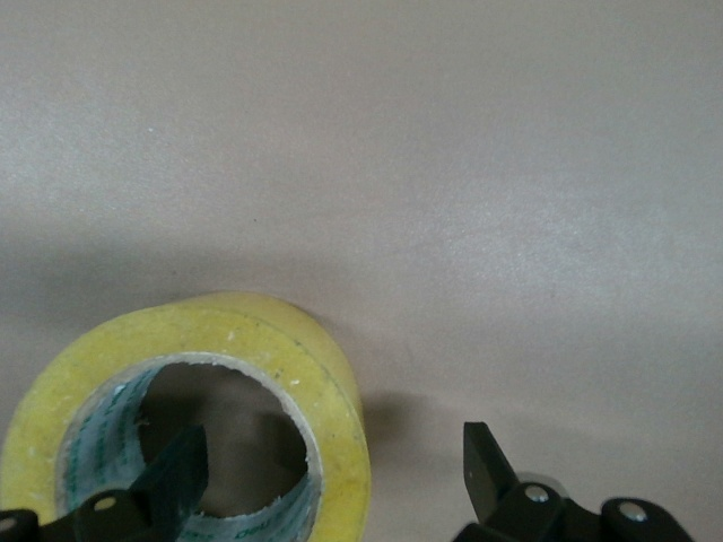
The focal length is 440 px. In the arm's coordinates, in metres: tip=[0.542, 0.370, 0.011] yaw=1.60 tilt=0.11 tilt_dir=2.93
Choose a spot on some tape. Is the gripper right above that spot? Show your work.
Tape: pixel (71, 448)
Spot straight below the gripper: (335, 431)
Error right in the image ≈ -0.076 m
Error up in the image ≈ 0.009 m (measured parallel to the ground, though from here the point appears below the landing spot)
Image right, in the arm's axes = (cos(yaw), sin(yaw)) = (cos(1.60), sin(1.60)) = (-0.029, 1.000)
Image up, in the arm's axes = (-sin(yaw), cos(yaw)) = (-1.000, -0.029)
Move = error right × image right + error up × image up = -0.076 × (-0.029, 1.000) + 0.009 × (-1.000, -0.029) = (-0.007, -0.076) m
Goal = tip + move = (0.542, 0.370) + (-0.007, -0.076) = (0.535, 0.294) m
Distance to move = √((-0.007)² + (-0.076)²) = 0.076 m
Lined up (within 0.02 m)? 0.076 ≥ 0.02, so no
